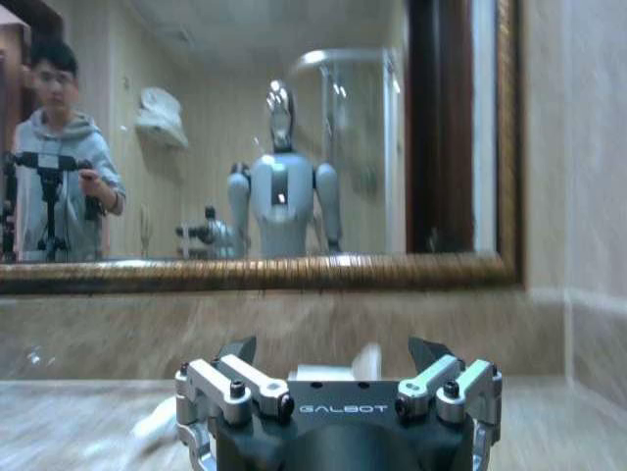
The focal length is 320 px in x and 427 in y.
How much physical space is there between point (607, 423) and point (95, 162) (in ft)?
4.709

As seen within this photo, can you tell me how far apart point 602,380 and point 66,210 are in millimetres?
1454

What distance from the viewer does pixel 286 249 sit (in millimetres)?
986

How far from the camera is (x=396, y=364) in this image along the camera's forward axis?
593 mm

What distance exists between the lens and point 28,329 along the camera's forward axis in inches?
24.11

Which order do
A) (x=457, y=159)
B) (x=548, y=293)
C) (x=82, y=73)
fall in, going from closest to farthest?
(x=548, y=293) → (x=457, y=159) → (x=82, y=73)

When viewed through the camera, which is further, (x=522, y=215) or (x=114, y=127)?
(x=114, y=127)

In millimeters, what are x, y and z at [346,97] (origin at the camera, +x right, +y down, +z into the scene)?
(150, -514, 1527)

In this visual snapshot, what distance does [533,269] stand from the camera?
23.22 inches

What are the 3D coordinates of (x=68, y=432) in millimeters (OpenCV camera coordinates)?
(-359, 209, 461)

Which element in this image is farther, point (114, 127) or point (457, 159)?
point (114, 127)

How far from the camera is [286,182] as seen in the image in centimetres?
96.5

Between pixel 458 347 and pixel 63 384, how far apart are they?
749 millimetres

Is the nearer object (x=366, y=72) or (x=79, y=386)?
(x=79, y=386)

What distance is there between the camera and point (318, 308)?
0.604 meters

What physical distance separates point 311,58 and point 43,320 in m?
1.239

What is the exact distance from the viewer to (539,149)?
59.1 cm

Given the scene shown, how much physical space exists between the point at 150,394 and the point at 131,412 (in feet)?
0.182

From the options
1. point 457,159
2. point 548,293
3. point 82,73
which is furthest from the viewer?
point 82,73

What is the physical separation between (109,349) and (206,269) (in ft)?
0.773

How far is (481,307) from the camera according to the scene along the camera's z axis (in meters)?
0.587

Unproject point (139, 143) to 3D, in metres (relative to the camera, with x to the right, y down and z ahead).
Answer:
(-0.785, -0.325, 1.422)

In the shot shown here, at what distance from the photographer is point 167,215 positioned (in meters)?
1.621
